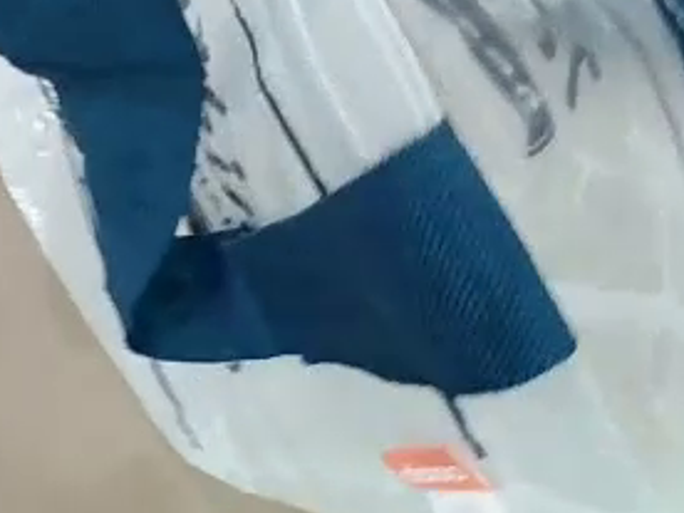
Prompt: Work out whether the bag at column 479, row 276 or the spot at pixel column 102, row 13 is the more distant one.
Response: the spot at pixel column 102, row 13

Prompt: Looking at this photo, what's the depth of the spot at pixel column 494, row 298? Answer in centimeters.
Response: 13.0 cm

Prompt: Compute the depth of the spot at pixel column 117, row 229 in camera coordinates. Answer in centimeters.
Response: 24.2 cm

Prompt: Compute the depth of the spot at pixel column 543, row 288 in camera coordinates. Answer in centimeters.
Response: 13.0 cm

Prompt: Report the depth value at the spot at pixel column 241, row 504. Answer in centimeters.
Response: 40.5 cm

